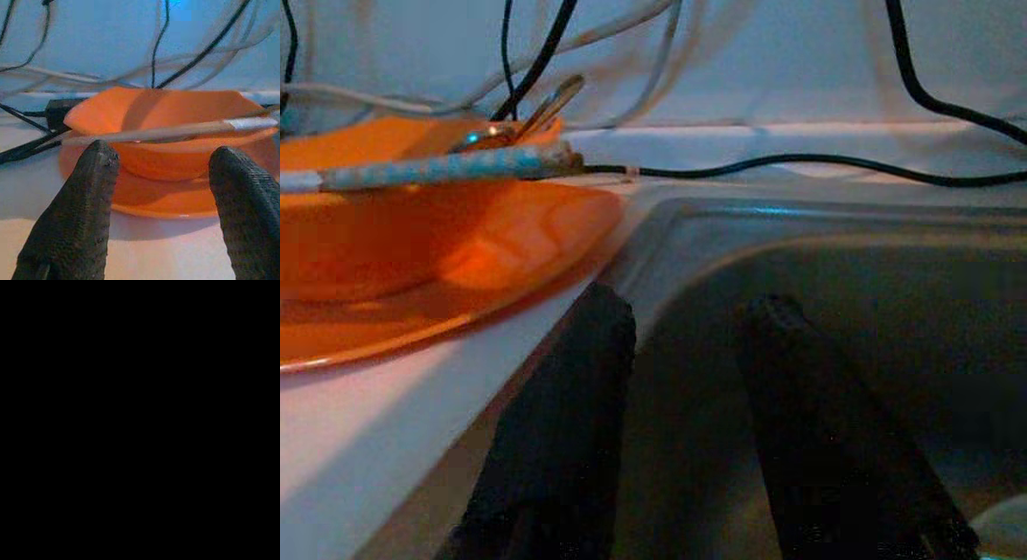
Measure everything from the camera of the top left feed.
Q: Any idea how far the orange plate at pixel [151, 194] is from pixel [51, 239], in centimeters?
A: Just about 16.4 cm.
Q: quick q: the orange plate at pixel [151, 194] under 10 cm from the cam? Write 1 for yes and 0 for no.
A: 0
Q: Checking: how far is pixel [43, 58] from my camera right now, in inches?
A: Depth: 16.3 in.
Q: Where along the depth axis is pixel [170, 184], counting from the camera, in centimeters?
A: It's about 23.4 cm away.
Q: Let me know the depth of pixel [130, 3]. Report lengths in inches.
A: Its depth is about 15.1 in.
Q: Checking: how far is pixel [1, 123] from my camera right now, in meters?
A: Looks like 0.405 m.
